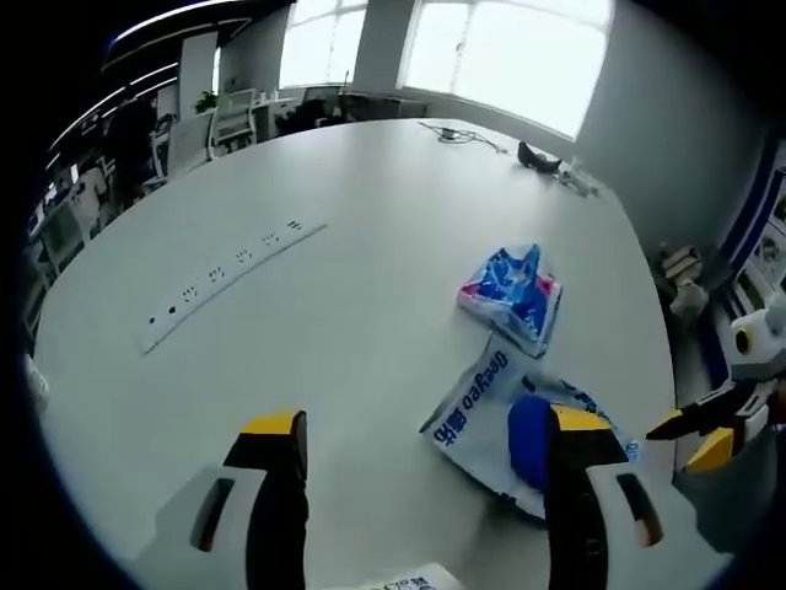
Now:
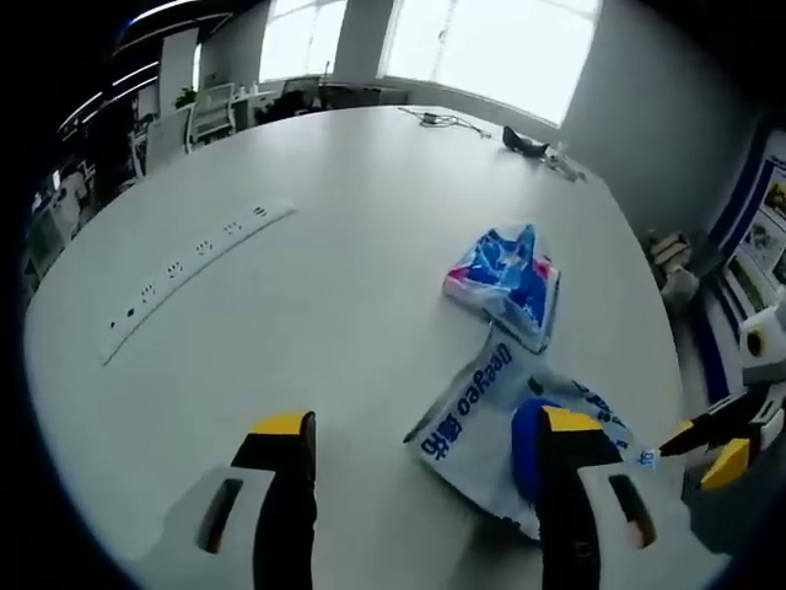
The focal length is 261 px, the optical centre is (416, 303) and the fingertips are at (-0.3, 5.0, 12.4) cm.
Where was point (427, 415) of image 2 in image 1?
[438, 409]
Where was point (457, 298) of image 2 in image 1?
[469, 309]
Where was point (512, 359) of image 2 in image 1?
[508, 363]
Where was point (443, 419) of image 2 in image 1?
[452, 413]
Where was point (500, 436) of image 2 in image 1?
[501, 428]
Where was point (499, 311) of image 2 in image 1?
[504, 322]
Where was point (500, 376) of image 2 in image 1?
[497, 377]
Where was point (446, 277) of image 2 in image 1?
[459, 291]
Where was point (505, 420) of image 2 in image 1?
[503, 414]
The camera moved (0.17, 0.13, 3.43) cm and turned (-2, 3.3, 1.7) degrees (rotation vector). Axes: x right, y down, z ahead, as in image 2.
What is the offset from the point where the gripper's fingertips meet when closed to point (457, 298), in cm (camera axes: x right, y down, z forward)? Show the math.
Same point in image 1: (469, 309)
Lens distortion: small
With the camera's turn undone = (469, 309) rotated by (2, -3.3, -1.7) degrees = (454, 299)
Shift in x = 454 - 457 = -3 px, too small to triangulate
Depth ~ 22.6 cm
Right of the camera = (x - centre x) * depth / focal length = (457 - 416) * 22.6 / 261 = 3.6 cm
Down from the camera = (y - centre y) * depth / focal length = (298 - 303) * 22.6 / 261 = -0.4 cm
From the fingertips = (right, down, depth) - fingertips = (3.6, -0.4, 22.6) - (-0.3, 5.0, 12.4) = (3.9, -5.4, 10.2) cm
Between the fingers? no
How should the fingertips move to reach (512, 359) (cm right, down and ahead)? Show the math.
Same point in image 1: (508, 363)
Lens distortion: too large to triangulate
Depth ~ 17.5 cm
Right of the camera ~ 6.9 cm
Down from the camera ~ 4.0 cm
From the fingertips = (right, down, depth) - fingertips = (6.9, 4.0, 17.5) - (-0.3, 5.0, 12.4) = (7.2, -1.0, 5.1) cm
Between the fingers? no
